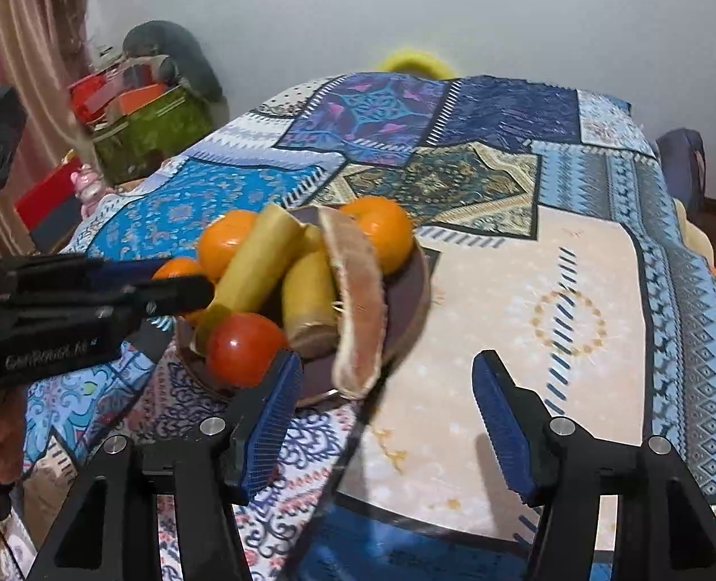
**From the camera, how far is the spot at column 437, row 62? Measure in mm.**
1059 millimetres

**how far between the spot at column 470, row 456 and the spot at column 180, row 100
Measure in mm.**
1694 millimetres

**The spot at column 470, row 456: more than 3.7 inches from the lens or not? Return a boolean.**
true

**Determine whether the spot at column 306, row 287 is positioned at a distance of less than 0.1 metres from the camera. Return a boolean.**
false

